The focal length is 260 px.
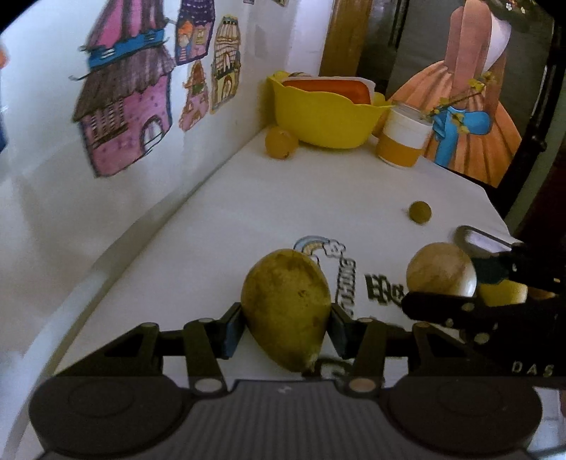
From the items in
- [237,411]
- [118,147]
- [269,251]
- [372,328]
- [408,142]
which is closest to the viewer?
[237,411]

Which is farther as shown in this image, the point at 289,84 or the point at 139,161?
the point at 289,84

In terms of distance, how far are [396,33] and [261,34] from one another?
0.509 m

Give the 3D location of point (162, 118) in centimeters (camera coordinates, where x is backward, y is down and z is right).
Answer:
(-15.3, -8.8, -8.5)

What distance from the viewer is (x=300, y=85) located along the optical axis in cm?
37.5

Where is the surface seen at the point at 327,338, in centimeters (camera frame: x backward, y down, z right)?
(-16.7, 6.2, 2.8)

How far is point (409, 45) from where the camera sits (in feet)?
1.703

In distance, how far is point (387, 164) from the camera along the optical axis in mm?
412

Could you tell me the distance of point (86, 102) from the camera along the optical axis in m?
0.090

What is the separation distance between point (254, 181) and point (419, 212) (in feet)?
0.659

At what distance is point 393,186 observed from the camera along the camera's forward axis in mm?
355

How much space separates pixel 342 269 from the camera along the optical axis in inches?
8.63

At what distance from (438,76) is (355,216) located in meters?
0.674

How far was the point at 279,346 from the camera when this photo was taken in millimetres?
125

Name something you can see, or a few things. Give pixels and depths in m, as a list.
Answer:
- yellow fruit (502, 295): 0.178 m
- green-yellow mango (287, 308): 0.126 m
- tan fruit (440, 271): 0.137 m

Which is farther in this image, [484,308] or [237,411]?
[484,308]

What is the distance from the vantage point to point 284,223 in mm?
251

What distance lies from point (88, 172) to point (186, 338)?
0.107m
